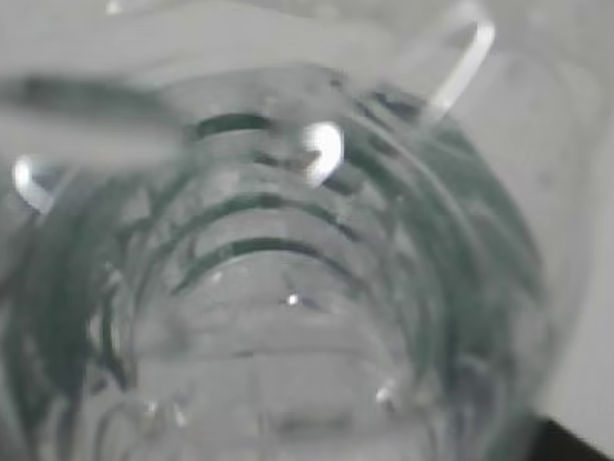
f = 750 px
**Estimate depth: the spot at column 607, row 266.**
About 12 inches.

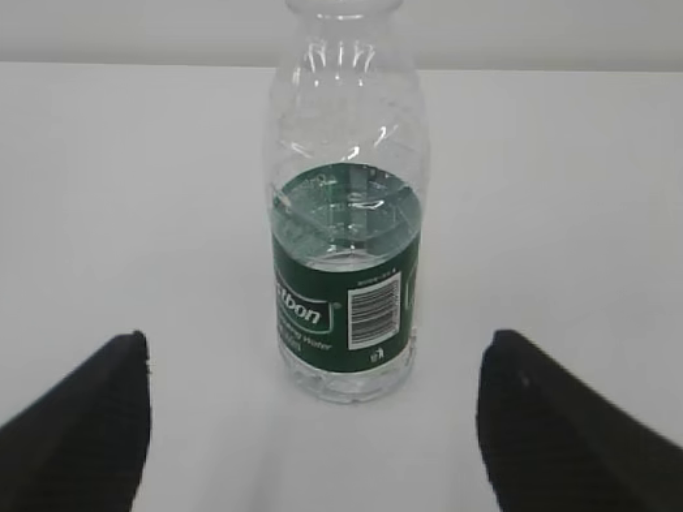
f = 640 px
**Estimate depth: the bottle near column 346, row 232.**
About 8 inches.

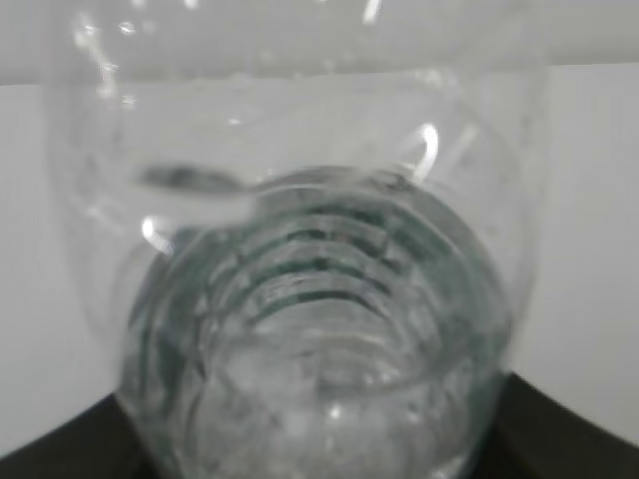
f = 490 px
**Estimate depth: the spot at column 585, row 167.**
About 9 inches.

